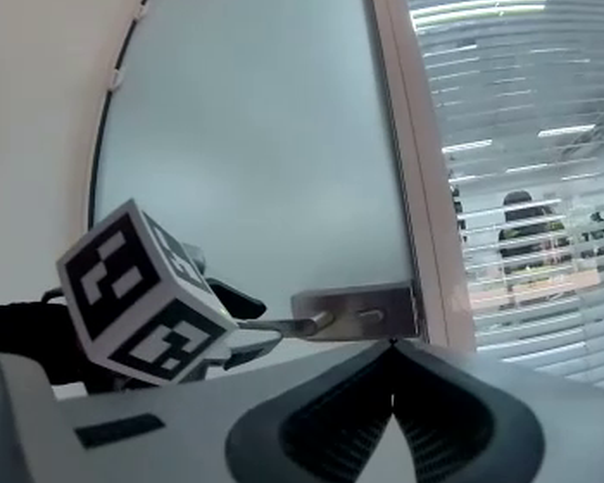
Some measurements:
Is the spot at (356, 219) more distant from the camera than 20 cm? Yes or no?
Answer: yes
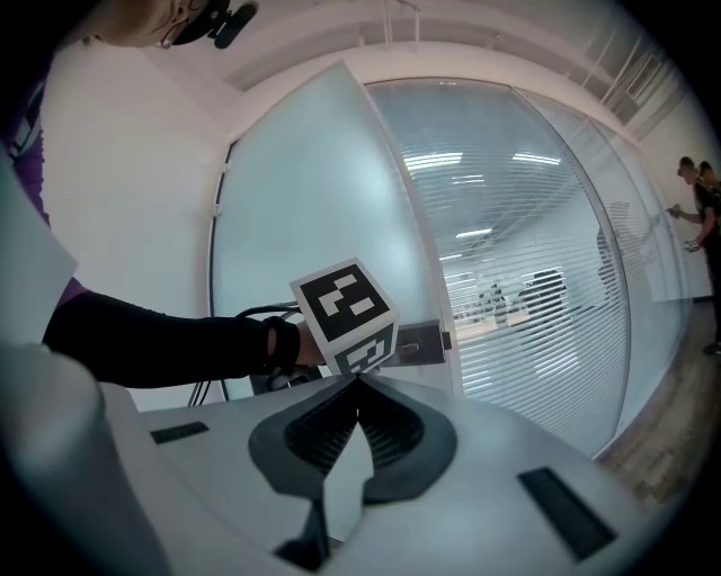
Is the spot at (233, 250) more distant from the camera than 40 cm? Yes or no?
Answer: yes
